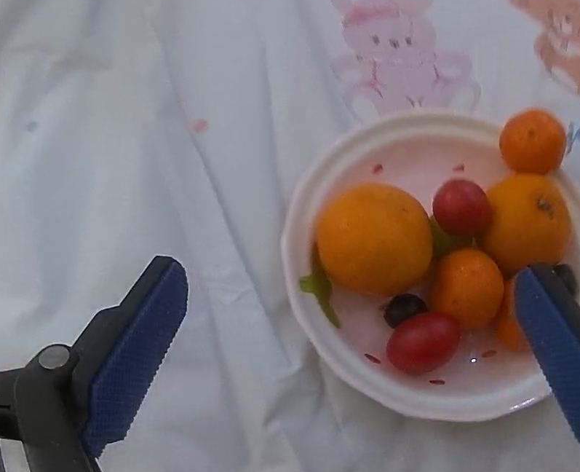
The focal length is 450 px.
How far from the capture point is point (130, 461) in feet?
0.669

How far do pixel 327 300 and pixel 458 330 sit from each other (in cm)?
7.2

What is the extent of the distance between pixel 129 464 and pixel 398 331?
6.25 inches

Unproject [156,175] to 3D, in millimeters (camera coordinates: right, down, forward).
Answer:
(-84, -35, 270)

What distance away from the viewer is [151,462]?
20.5 centimetres

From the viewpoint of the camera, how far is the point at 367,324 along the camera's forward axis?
0.810 feet

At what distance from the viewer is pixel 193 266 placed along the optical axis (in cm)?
25.3

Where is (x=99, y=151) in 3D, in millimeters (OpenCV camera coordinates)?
(-129, -51, 279)

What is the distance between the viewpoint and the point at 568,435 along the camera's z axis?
208 mm

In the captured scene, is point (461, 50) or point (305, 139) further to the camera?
point (461, 50)

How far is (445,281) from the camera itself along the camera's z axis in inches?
8.89

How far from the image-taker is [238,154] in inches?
11.33

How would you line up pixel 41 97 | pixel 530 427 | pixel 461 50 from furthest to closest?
1. pixel 461 50
2. pixel 41 97
3. pixel 530 427

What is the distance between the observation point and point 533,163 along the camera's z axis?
0.241 meters

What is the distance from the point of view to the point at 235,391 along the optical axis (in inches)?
8.94

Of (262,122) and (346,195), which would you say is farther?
(262,122)

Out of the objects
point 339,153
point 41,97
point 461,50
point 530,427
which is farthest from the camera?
point 461,50

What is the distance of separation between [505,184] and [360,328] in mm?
116

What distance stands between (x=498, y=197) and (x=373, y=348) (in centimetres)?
11.0

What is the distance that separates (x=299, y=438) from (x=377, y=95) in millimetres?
238

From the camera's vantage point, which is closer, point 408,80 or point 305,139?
point 305,139

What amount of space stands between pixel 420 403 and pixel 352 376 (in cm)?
3.7

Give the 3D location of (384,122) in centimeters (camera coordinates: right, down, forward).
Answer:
(6.2, -7.4, 28.3)
